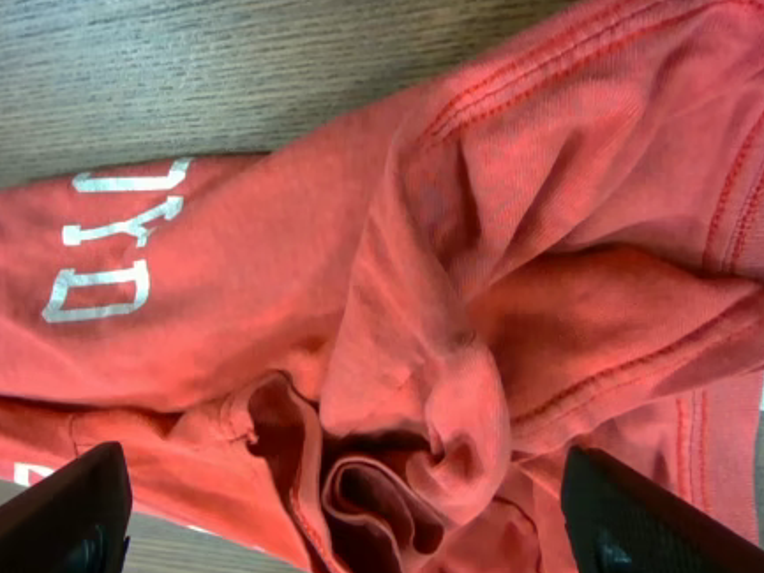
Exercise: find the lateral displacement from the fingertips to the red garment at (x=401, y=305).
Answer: right by 1.1 centimeters
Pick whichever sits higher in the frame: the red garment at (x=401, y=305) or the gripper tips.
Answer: the red garment at (x=401, y=305)
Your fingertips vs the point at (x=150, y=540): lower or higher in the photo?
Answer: higher
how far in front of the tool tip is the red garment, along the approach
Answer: 5.7 centimeters
